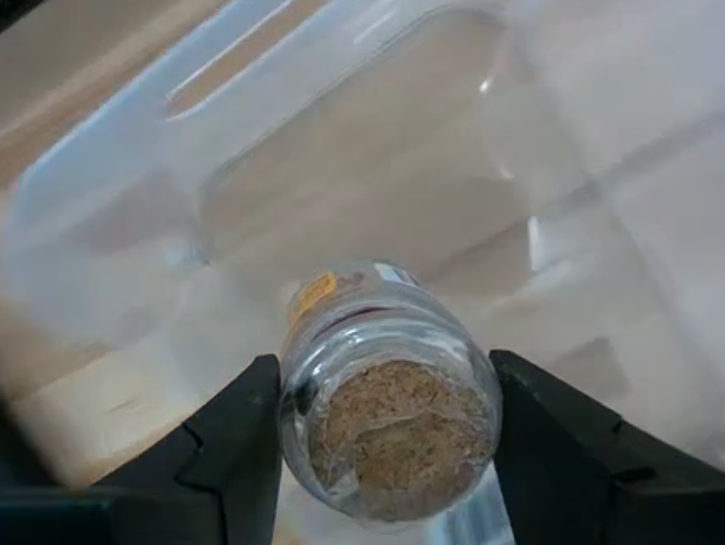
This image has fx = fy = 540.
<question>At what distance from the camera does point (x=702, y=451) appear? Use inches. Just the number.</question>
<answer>7.7</answer>
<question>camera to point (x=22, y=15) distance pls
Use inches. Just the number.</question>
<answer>6.4</answer>
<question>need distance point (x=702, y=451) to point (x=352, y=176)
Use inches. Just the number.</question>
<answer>6.1</answer>
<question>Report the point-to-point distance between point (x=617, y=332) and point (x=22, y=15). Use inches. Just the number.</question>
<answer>8.6</answer>
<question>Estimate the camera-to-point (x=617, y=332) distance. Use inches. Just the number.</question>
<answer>7.3</answer>
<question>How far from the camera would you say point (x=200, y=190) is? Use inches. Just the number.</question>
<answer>6.9</answer>
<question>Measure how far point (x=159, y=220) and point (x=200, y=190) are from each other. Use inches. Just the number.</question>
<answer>0.7</answer>
